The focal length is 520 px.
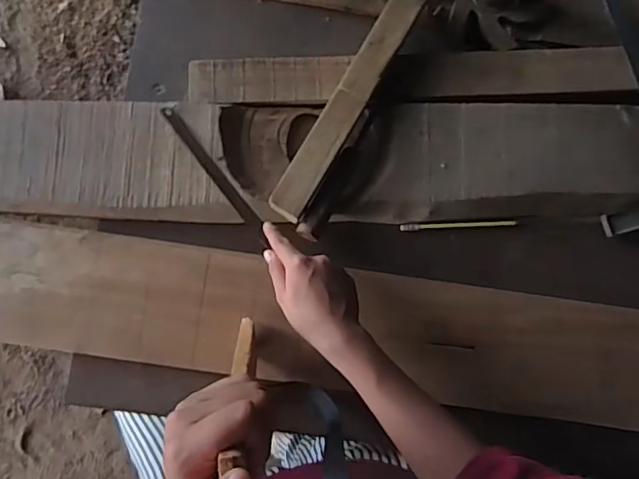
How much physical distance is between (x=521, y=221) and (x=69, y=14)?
1437 mm

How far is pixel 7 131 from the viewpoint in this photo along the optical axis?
1.894 feet

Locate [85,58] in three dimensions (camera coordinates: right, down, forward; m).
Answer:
(-0.674, -0.520, 1.473)

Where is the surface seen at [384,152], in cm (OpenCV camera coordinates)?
(7.5, -10.1, 60.8)

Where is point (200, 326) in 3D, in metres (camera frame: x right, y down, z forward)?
(-0.131, 0.096, 0.565)

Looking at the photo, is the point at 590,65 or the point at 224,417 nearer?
the point at 224,417

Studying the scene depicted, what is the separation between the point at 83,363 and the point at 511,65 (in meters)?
0.605

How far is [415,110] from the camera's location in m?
0.618

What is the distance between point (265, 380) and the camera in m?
0.567

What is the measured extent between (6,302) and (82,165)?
0.562 feet

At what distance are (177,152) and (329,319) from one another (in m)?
0.272

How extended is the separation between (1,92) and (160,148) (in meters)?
1.134

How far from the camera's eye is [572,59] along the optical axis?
646mm

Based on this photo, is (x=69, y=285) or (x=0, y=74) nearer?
(x=69, y=285)

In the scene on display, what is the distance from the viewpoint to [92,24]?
1.487 meters

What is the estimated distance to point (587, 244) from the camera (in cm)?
63.1

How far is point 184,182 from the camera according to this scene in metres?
0.582

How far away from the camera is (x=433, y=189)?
604 millimetres

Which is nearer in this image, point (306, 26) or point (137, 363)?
point (137, 363)

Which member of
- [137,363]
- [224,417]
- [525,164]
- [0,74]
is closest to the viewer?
[224,417]

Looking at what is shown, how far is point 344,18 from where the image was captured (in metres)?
0.645

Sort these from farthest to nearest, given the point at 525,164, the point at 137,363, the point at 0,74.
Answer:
the point at 0,74 → the point at 525,164 → the point at 137,363

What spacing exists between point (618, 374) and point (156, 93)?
0.621 m
